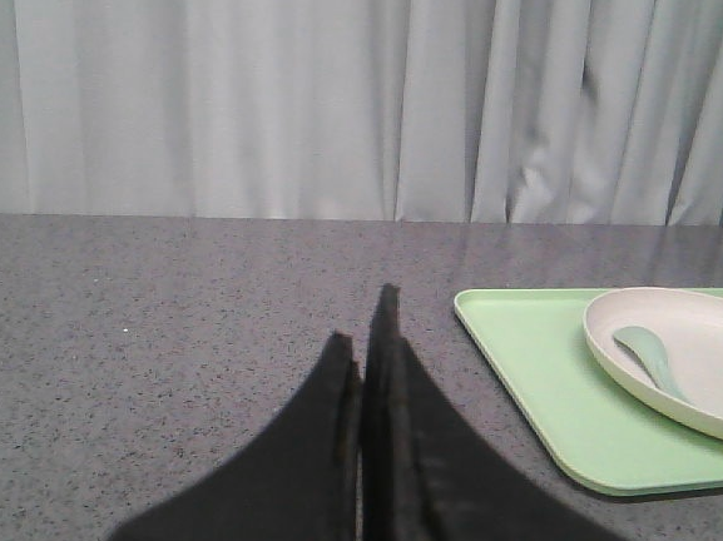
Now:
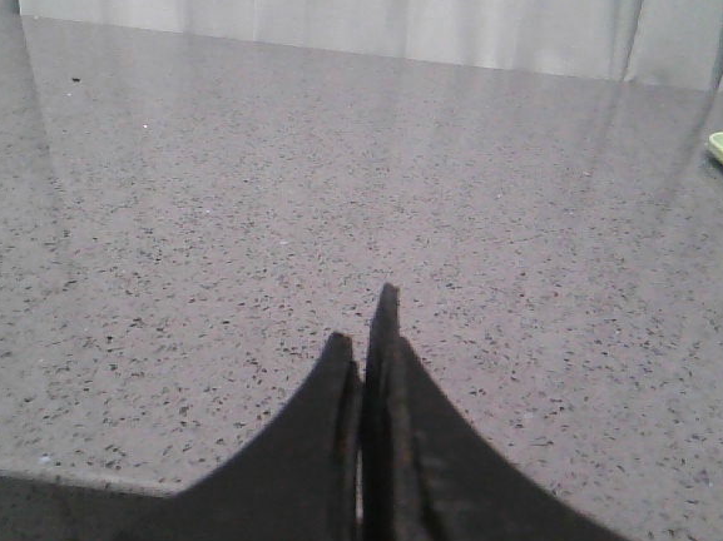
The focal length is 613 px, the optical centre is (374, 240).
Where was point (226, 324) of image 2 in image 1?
out of view
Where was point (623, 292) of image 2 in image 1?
hidden
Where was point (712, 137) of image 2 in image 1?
[456, 297]
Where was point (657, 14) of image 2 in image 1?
[413, 166]
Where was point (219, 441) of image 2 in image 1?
out of view
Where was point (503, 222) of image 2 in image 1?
hidden
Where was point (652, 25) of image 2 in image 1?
[410, 175]
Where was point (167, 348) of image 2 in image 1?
out of view
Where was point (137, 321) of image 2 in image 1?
out of view
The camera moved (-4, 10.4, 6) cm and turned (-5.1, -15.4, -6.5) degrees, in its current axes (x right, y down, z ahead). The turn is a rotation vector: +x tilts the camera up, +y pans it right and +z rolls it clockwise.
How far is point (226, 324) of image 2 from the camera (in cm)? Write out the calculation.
In image 1: out of view, so can't triangulate
Estimated depth: about 24.4 cm
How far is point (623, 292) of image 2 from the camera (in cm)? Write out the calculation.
In image 1: hidden, so can't triangulate
Estimated depth: about 29.3 cm
